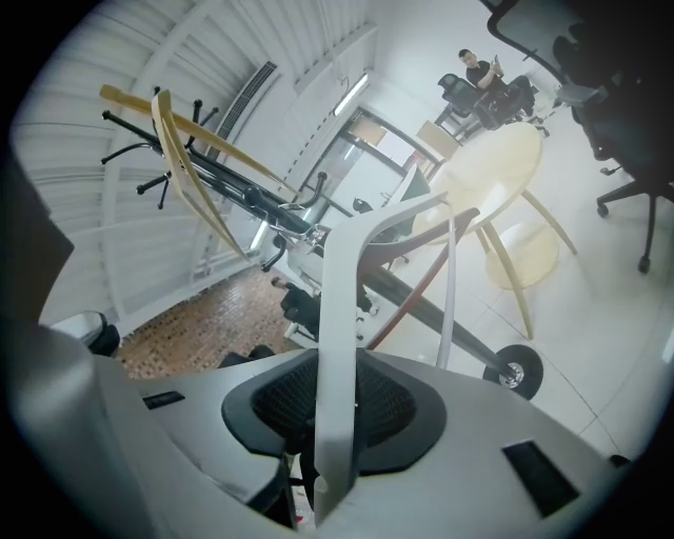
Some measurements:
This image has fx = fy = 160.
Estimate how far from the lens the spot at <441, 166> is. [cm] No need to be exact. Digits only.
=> 460
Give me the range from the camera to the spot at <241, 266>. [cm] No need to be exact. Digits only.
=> 485
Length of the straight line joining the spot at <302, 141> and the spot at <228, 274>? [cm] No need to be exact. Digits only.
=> 457
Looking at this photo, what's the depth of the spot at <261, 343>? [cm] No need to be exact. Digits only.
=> 322
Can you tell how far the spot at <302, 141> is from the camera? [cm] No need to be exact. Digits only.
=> 416
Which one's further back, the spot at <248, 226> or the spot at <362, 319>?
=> spot at <248, 226>
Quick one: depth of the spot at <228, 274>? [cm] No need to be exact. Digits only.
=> 419
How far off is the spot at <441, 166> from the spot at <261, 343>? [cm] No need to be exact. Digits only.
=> 774
